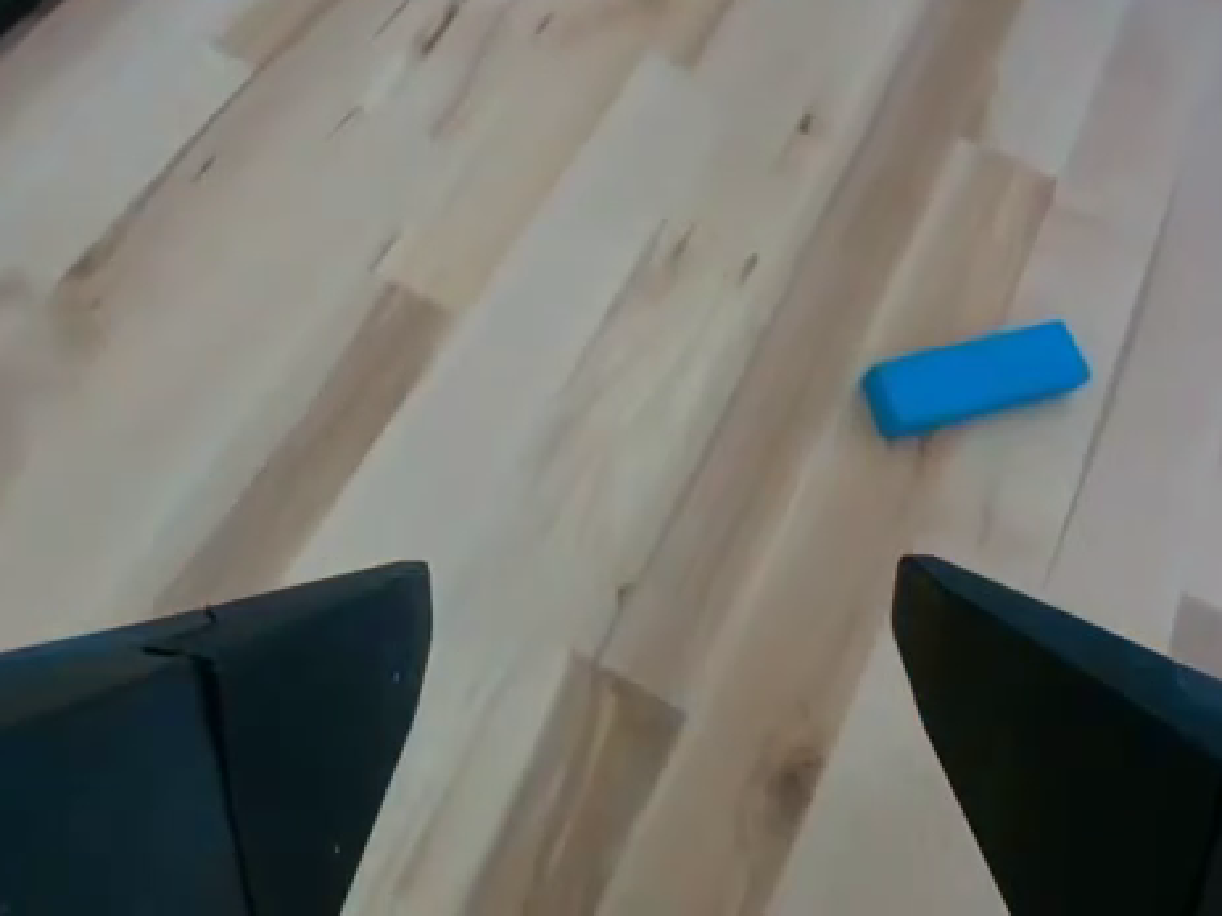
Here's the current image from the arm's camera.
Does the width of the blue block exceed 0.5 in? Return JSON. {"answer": true}
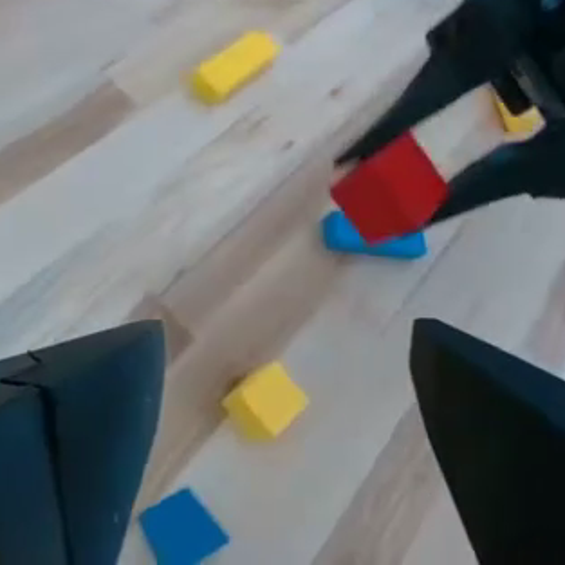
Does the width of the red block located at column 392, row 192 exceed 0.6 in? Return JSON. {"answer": true}
